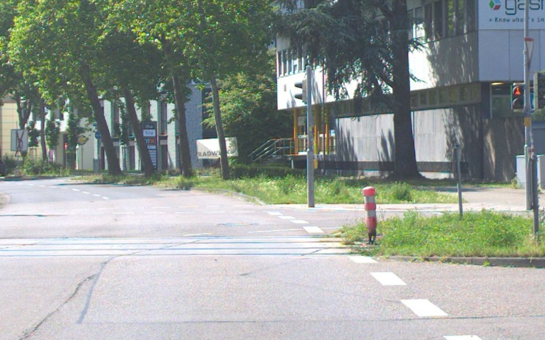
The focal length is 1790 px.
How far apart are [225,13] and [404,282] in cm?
4484

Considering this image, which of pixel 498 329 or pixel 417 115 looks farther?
pixel 417 115

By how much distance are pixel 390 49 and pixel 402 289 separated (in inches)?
1874

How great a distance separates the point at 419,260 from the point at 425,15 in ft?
149

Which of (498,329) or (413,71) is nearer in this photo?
(498,329)

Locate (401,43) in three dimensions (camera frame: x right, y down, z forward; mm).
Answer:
(4730, -4600, 65433)

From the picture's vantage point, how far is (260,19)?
6809 cm

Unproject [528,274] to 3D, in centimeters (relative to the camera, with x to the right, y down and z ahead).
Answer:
(274, 110, 1911)

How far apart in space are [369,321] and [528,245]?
626 centimetres

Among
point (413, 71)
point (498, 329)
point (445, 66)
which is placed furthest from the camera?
point (445, 66)

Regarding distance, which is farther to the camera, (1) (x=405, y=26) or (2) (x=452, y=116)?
(2) (x=452, y=116)

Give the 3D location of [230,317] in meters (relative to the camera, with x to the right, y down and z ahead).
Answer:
(-0.35, 1.24, 15.18)

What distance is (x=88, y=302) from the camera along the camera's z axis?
16741 millimetres

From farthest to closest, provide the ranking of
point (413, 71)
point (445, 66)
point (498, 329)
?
point (445, 66)
point (413, 71)
point (498, 329)

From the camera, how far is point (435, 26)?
216 ft

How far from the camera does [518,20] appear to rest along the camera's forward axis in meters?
66.3

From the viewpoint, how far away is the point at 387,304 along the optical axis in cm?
1613

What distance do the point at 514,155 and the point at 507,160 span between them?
0.98m

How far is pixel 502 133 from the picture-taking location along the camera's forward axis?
222 feet

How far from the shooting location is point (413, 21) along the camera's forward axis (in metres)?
66.0

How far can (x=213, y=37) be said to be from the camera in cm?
6231

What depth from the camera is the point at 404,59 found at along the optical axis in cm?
6537

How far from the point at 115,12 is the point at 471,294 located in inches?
2190
